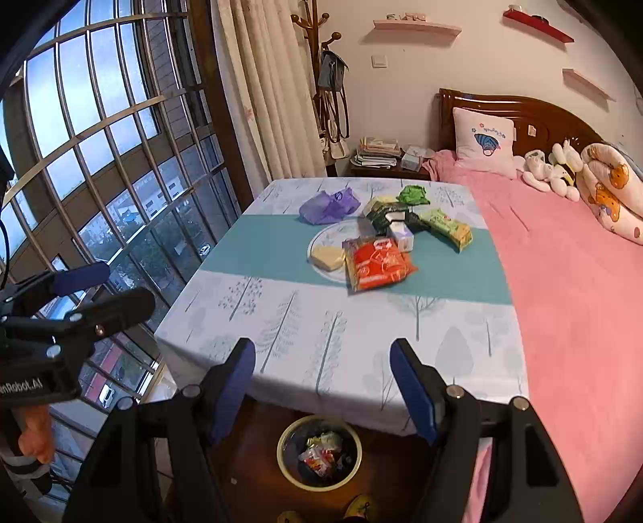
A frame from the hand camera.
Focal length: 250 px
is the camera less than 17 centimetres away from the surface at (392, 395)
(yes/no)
No

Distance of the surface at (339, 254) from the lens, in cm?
Approximately 47.0 centimetres

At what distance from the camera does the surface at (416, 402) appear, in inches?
Approximately 3.0 inches

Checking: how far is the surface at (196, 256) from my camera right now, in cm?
Approximately 90.9 centimetres

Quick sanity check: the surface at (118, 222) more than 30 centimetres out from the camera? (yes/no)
Yes

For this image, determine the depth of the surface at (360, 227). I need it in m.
Approximately 0.551 metres

